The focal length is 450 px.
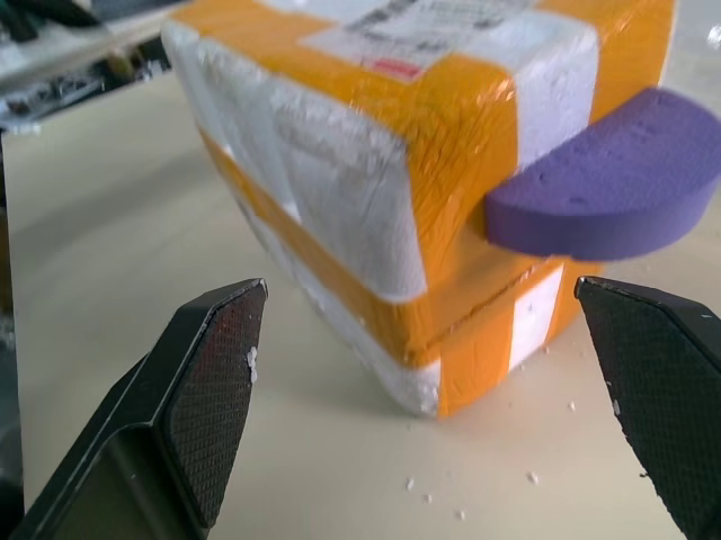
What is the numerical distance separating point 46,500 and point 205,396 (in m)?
0.023

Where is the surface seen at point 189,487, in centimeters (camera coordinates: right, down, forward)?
(-2.4, 3.1, 6.3)

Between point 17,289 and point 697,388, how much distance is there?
1.735ft

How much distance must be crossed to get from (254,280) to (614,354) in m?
0.076

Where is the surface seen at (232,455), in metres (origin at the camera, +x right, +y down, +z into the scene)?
(-0.021, 0.033, 0.078)

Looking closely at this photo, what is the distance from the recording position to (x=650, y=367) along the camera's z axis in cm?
7.6

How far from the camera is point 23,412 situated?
0.332m

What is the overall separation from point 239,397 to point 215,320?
1.7 cm

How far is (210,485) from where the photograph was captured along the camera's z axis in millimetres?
69

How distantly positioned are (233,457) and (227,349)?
0.019 meters

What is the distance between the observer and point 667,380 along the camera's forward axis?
7.2cm

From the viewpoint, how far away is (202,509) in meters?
0.066

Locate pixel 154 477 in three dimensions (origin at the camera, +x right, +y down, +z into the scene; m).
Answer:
(-0.028, 0.029, 0.061)

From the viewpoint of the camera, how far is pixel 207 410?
0.069 metres

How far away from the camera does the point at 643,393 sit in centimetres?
7.8

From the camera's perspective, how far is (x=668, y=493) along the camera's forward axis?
7.1 cm

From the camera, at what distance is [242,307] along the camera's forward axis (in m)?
0.088
